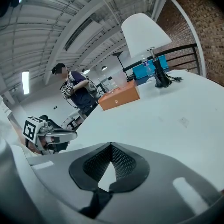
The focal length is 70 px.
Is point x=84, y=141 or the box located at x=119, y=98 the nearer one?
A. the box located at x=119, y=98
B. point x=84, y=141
B. point x=84, y=141
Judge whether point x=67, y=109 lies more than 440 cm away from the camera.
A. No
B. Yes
A. No
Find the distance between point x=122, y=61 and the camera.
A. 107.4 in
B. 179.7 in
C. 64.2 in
B. 179.7 in
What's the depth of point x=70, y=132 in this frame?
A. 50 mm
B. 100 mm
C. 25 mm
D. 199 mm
D. 199 mm
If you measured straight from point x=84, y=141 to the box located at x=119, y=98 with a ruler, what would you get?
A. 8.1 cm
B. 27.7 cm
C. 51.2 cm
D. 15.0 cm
B. 27.7 cm
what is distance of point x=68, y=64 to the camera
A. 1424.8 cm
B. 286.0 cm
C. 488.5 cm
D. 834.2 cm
B. 286.0 cm
